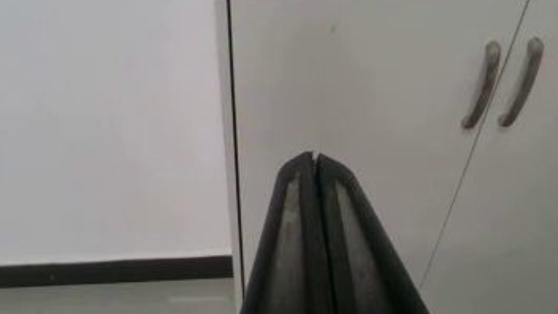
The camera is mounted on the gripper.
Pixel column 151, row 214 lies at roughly 90.1 centimeters from the camera.
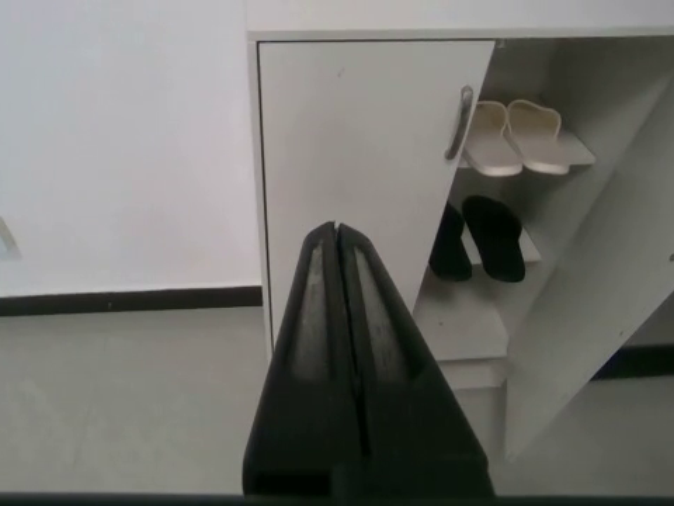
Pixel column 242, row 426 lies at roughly 88.8 centimeters from the camera.
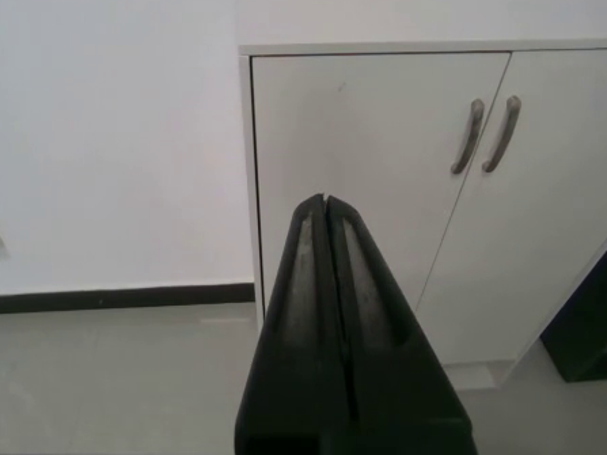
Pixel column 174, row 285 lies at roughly 97.7 centimeters from the camera.
